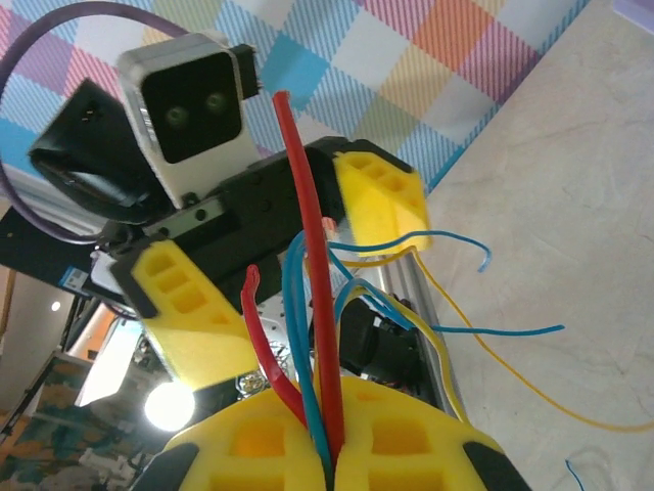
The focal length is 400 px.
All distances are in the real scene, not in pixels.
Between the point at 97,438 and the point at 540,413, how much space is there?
3.71 meters

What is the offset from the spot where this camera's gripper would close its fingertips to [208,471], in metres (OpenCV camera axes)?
(-0.018, -0.003, -0.036)

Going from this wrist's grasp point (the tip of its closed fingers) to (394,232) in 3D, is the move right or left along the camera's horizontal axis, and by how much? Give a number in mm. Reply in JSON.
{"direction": "right", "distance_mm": 33}

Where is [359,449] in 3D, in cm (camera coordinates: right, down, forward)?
(0.6, 3.1, 6.2)

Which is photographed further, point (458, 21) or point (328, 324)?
point (458, 21)

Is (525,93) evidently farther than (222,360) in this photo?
Yes

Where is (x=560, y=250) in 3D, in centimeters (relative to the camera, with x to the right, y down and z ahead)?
(23.7, 0.3, 39.6)

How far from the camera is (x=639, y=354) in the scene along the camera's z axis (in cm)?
29.3

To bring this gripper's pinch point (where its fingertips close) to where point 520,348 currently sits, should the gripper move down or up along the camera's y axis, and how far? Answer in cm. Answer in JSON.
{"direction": "down", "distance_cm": 6.3}

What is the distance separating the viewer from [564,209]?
412mm

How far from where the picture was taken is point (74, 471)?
9.724 feet

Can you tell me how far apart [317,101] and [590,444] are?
56.0 centimetres

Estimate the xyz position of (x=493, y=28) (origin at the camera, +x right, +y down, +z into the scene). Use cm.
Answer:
(25.3, -32.4, 58.9)

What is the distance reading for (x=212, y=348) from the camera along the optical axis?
0.433ft

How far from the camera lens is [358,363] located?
18.44 inches

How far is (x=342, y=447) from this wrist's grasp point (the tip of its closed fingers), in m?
0.03

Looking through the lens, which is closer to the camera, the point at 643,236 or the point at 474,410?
the point at 643,236

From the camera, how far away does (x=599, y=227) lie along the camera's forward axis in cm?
36.6

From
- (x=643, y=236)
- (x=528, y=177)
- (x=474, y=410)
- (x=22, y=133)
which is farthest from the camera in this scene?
(x=22, y=133)

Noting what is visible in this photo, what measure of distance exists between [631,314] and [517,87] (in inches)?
17.95

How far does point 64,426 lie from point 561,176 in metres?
3.94

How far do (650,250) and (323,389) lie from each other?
36.1cm

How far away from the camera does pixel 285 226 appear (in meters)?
0.21

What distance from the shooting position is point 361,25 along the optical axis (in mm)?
587

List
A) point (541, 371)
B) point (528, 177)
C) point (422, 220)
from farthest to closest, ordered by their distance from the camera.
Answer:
point (528, 177) → point (541, 371) → point (422, 220)

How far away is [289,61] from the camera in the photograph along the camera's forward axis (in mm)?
615

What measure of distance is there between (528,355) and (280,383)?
0.37 meters
